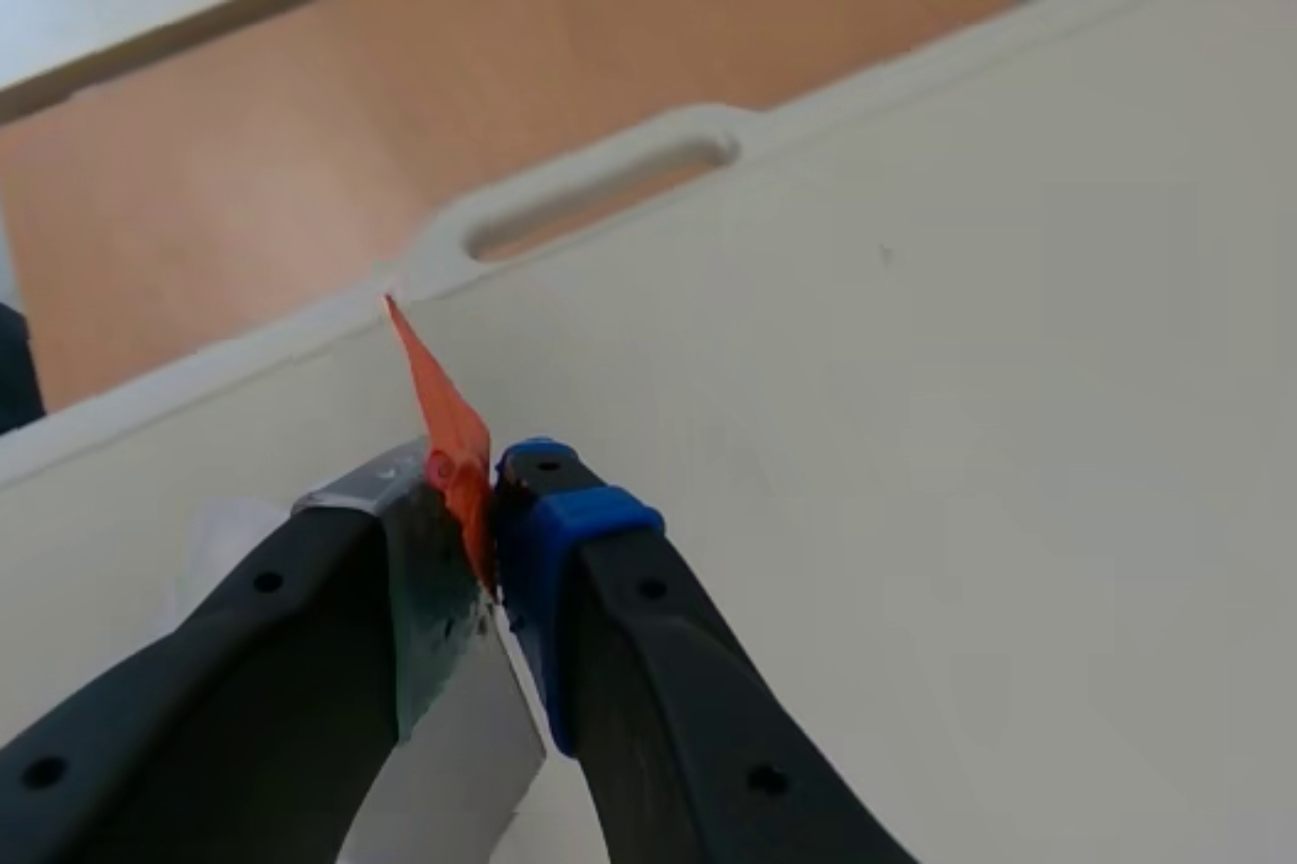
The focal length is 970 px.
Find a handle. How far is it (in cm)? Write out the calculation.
Pixel: (692, 139)
Opposite edges: (396, 271), (746, 112)
Size in the image = sqrt((746 - 396)^2 + (271 - 112)^2) = 384 px
Actual size ≈ 13.8 cm
Distance from the camera = focal length * actual size / size in the image = 970 * 13.8 / 384 = 34.9 cm
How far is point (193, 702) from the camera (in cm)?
7.2
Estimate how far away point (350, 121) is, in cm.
66.4
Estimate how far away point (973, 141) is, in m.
0.320
